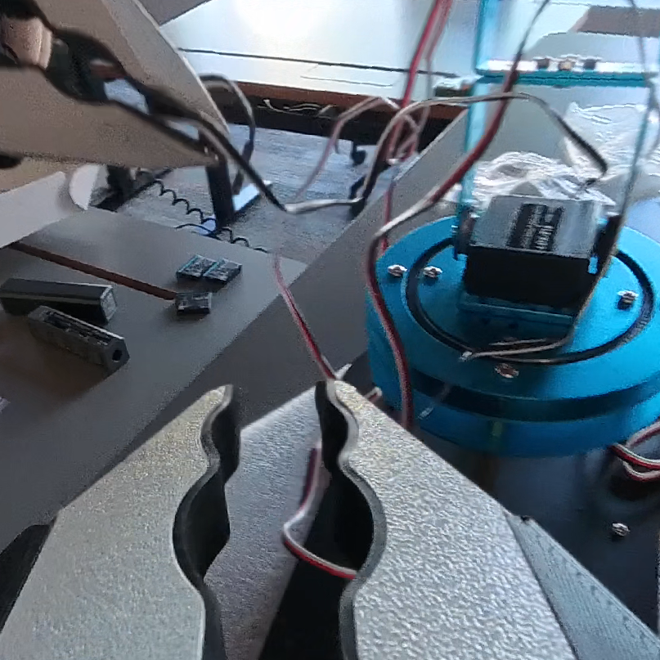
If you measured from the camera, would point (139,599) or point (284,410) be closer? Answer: point (139,599)
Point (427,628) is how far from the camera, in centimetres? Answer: 7.4 cm
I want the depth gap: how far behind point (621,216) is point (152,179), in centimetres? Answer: 268.9 cm
